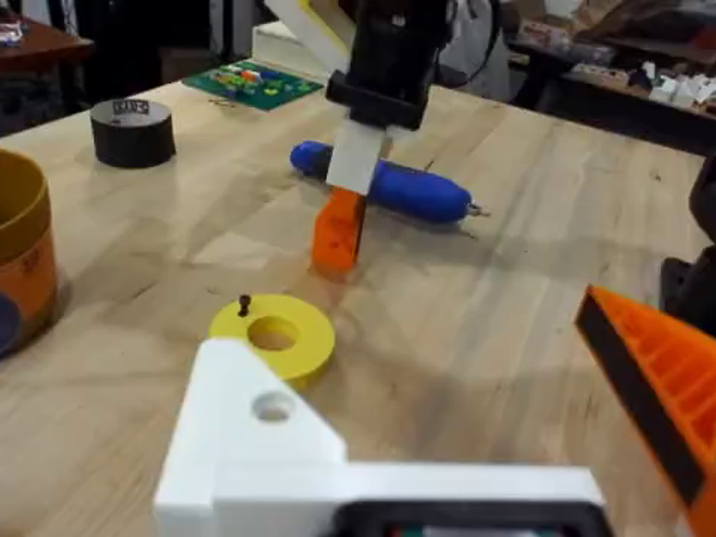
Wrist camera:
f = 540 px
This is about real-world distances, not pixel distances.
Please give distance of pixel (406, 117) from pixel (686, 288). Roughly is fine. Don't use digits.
two hundred seventy-eight millimetres
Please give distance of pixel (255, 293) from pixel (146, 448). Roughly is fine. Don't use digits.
one hundred sixty-one millimetres
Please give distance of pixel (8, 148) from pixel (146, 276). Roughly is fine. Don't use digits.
two hundred eighty-nine millimetres
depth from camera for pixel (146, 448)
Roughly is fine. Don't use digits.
three hundred fourteen millimetres
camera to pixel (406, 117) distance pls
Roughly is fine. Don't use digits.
three hundred fifty-nine millimetres
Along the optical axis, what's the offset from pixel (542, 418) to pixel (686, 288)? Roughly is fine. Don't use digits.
seventy-five millimetres
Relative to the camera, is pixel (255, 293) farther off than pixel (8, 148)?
nope
